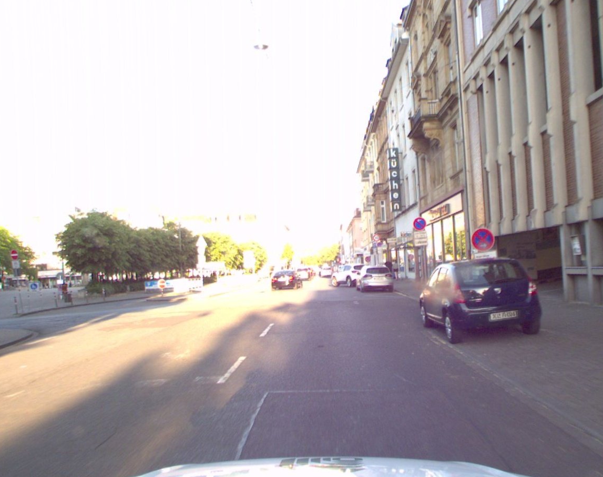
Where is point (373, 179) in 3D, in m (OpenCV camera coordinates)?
(8.83, -6.92, 61.57)

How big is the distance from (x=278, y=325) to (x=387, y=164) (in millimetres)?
37236

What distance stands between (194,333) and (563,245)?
10.0 metres

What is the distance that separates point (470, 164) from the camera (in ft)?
71.2

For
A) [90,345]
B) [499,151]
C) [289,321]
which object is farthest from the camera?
[499,151]

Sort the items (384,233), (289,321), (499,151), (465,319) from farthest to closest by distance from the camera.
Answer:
(384,233)
(499,151)
(289,321)
(465,319)

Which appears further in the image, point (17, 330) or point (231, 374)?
point (17, 330)

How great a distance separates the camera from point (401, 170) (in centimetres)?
3946

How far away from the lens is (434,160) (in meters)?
28.5

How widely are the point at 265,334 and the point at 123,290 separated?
4296 cm

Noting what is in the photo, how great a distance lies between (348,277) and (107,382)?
98.9 ft

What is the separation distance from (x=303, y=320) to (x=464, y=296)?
5.94 meters

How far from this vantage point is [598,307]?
1171 cm

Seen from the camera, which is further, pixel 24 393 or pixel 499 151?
pixel 499 151

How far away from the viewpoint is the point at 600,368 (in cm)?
636

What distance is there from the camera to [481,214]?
67.1ft

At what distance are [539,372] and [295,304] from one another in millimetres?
14486

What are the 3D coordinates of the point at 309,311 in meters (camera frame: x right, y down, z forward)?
(0.31, 2.42, 16.78)

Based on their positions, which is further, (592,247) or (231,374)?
(592,247)

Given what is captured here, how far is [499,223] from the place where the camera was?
61.5 ft

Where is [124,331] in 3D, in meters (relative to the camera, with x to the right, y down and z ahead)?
(-5.05, 2.67, 14.69)

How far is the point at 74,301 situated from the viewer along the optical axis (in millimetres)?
39579

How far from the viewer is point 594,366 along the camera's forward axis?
6.54m
